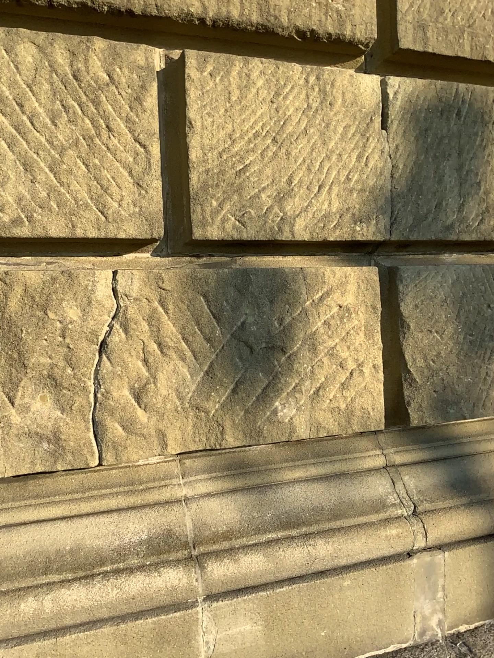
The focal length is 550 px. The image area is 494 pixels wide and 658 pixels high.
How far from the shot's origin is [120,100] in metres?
1.22

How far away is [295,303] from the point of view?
1380mm

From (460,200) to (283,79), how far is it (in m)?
0.60

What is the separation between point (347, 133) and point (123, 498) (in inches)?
42.5

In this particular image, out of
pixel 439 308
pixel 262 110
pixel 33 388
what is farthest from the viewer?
pixel 439 308

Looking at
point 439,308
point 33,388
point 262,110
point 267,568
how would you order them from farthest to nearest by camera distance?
point 439,308
point 262,110
point 267,568
point 33,388

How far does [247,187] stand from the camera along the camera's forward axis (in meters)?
1.34

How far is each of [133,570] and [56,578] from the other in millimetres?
160

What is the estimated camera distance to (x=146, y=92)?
49.4 inches

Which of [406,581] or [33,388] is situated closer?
[33,388]

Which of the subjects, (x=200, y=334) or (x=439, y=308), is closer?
(x=200, y=334)

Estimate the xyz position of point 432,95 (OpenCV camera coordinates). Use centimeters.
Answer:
(51, -63, 151)

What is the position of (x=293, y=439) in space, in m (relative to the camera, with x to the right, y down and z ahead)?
(0.12, 0.30, 1.41)

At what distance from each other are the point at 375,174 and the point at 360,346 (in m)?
0.46

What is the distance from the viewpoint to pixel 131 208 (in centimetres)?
124

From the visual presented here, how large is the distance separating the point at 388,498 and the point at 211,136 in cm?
104

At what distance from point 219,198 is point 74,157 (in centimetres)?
34

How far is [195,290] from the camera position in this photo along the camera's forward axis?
129 cm

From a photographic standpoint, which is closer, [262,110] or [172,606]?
[172,606]

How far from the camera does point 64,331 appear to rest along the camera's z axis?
47.0 inches

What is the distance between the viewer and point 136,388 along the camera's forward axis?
1254 mm

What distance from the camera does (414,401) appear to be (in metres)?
1.51

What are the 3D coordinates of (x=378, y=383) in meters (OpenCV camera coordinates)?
(0.35, 0.16, 1.47)
